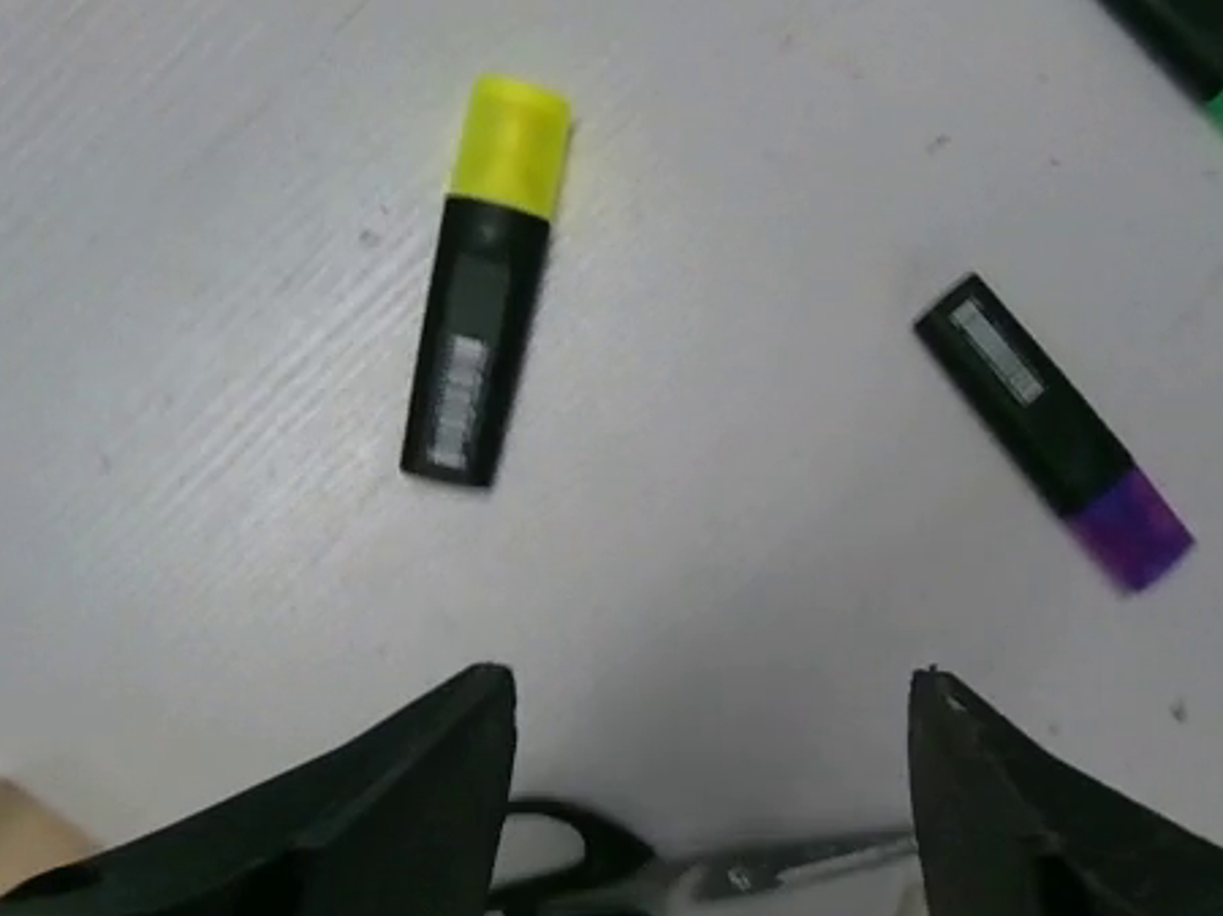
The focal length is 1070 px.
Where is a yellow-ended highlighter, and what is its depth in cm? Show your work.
Pixel: (498, 216)
Endpoints: (443, 480), (526, 84)
Size in the image = √((526 − 443)² + (480 − 84)²) = 405 px
Real size ≈ 10.4 cm
Depth = focal length × real size / size in the image = 1070 × 10.4 / 405 = 27.5 cm
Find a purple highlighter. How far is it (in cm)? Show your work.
Pixel: (1023, 398)
Endpoints: (942, 301), (1168, 573)
Size in the image = √((1168 − 942)² + (573 − 301)²) = 354 px
Real size ≈ 10.4 cm
Depth = focal length × real size / size in the image = 1070 × 10.4 / 354 = 31.4 cm
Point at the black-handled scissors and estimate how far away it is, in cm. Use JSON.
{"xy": [612, 901], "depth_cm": 29.8}
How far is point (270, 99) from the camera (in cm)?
27.7
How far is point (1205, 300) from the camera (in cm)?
32.8
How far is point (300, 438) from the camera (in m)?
0.28
